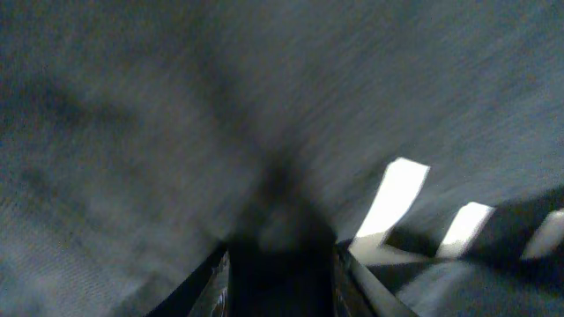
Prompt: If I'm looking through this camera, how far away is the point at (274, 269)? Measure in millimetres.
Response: Close to 103 mm.

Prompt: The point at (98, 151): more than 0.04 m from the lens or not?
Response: Yes.

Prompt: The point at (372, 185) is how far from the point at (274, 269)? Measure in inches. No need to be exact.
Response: That's roughly 2 in.

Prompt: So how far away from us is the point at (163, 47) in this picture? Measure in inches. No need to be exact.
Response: The depth is 3 in.

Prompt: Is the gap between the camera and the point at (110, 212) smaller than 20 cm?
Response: Yes.

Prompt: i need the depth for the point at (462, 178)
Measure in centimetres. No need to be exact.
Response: Close to 10 cm.

